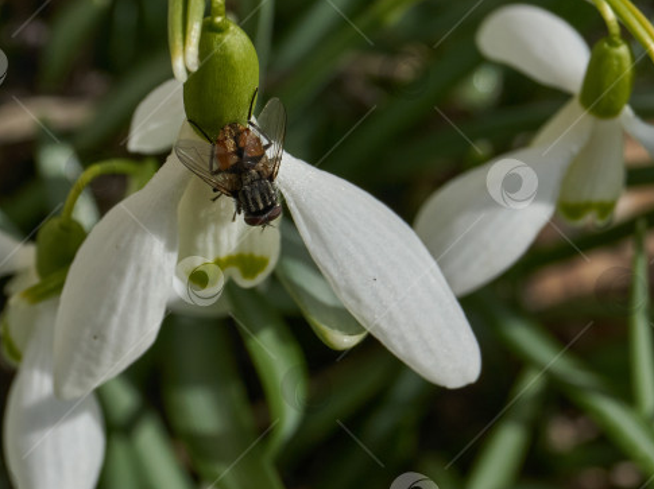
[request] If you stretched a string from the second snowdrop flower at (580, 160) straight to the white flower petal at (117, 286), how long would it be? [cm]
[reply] Around 3.7 cm
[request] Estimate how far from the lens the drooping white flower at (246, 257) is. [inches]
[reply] Around 4.3 in
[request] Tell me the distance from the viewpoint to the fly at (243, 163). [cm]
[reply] Around 10.2 cm
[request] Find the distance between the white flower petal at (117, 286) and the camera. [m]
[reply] Around 0.102 m
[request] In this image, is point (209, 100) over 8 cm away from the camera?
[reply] Yes
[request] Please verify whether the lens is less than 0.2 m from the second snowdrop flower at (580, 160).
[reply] Yes
